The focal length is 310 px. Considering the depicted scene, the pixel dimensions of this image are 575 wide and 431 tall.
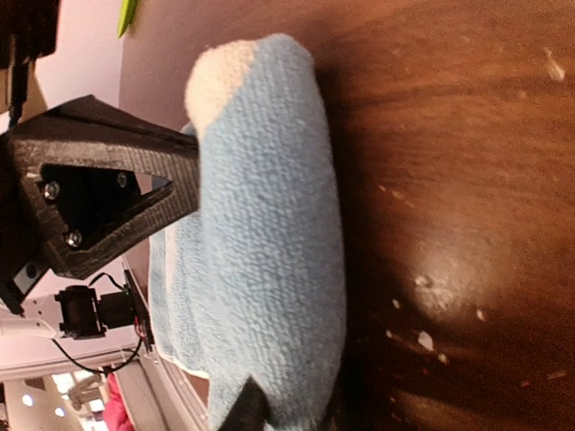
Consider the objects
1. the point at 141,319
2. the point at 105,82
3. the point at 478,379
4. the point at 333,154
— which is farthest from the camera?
the point at 105,82

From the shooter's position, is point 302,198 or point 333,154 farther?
point 333,154

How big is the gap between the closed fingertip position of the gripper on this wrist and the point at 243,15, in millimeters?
148

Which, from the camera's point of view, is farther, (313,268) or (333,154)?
(333,154)

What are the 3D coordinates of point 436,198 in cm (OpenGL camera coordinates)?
(3.2, 0.3, -6.2)

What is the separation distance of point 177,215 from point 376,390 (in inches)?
3.32

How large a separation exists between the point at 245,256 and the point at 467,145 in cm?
5.2

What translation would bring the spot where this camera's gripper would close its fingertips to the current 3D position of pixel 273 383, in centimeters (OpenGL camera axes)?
(-0.6, 1.8, 3.3)

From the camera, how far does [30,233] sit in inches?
3.47

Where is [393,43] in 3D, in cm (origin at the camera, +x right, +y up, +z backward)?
(2.5, 4.2, -6.4)

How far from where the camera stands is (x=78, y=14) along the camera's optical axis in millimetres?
452

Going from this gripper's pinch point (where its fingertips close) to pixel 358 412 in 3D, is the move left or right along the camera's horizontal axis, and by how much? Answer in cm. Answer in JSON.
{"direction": "right", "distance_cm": 2.1}

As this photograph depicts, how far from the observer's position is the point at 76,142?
0.077 metres

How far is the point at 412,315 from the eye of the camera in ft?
0.225

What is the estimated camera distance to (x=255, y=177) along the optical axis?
0.213 feet

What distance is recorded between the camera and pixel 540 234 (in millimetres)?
44

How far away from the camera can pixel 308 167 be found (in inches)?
2.62

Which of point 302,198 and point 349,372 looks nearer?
point 302,198

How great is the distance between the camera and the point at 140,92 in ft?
1.025

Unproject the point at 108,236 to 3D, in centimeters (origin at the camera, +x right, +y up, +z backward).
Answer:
(-6.7, -0.8, -9.7)

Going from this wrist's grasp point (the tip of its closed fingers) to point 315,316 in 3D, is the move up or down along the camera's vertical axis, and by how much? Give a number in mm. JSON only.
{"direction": "up", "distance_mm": 32}

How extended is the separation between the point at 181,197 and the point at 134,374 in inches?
28.91

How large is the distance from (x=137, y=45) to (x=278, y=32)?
14.54 inches

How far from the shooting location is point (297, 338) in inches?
2.40

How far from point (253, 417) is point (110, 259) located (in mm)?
82

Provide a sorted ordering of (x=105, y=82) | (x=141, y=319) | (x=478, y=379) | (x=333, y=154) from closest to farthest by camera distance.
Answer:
1. (x=478, y=379)
2. (x=333, y=154)
3. (x=141, y=319)
4. (x=105, y=82)

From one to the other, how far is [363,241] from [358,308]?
0.066 feet
